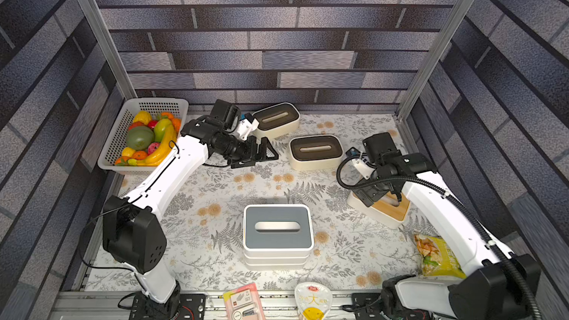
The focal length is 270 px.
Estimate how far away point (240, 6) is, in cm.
91.7
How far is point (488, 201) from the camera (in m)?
0.803
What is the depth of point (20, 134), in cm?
64.1
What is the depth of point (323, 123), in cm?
120.1
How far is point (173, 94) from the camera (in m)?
1.197
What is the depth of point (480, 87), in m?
0.835
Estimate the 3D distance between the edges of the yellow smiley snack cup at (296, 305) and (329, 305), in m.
0.083
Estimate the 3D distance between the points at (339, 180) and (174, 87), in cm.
80.5
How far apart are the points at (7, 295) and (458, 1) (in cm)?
146.3
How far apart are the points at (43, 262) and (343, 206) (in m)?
0.891
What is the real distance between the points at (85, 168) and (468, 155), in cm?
123.4
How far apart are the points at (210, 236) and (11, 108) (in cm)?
61.7
